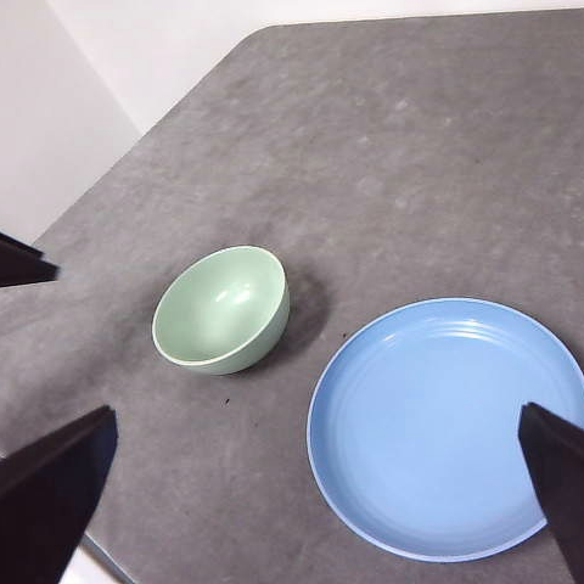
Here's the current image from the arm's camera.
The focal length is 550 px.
Query: is the blue plate near (417, 461) on the gripper's right side
Result: Yes.
Query: in gripper-cam coordinates, is the blue plate near (417, 461) an up move or a down move? Tell me briefly.
Result: Down, toward the blue plate near (417, 461).
Query: How far from the camera would you say the blue plate near (417, 461) is? A rough figure will do. Tell me briefly.
Result: Around 394 mm.
